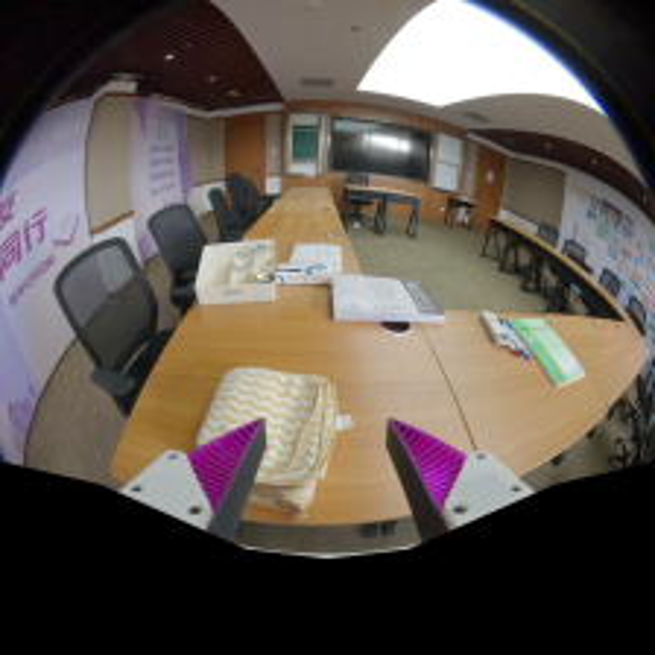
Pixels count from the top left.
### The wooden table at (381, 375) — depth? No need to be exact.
18 in

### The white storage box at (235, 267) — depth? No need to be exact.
25 in

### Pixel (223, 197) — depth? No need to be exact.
72 in

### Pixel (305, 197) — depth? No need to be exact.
88 in

